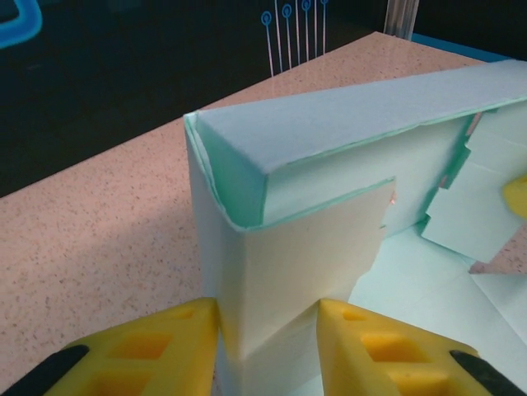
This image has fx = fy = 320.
1. Which way must you shift to be aligned with the paper box at (328, 140): left or right? Tell me briefly.
Should be right.
2. Can you tell how far the paper box at (328, 140) is from the camera? Tell me briefly.
Looks like 0.066 meters.
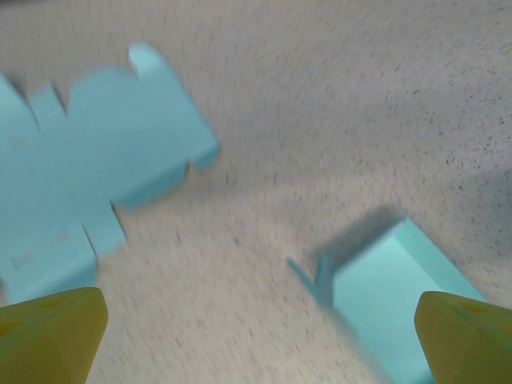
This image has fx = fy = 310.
3. Which way must you shift to be aligned with the cutout at (104, 152): left or right? Tell me briefly.
Should be left.
4. Can you tell how far the box at (404, 300) is from the camera? Tell me briefly.
Looks like 0.308 meters.
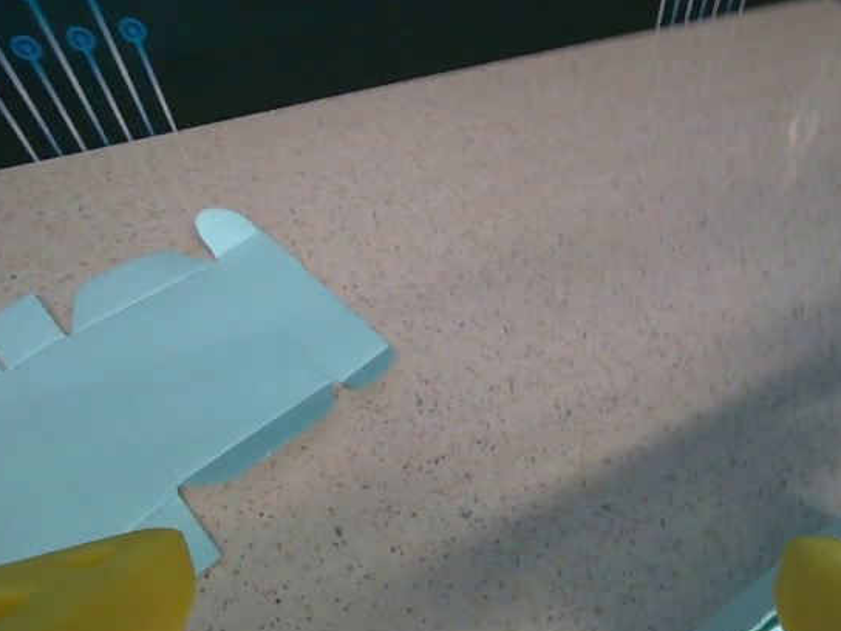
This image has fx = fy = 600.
5. Which way must you shift to be aligned with the blank at (152, 393): left or right? Tell me briefly.
Should be left.
6. Can you tell how far the blank at (152, 393) is from the camera? Tell me briefly.
Looks like 0.349 meters.
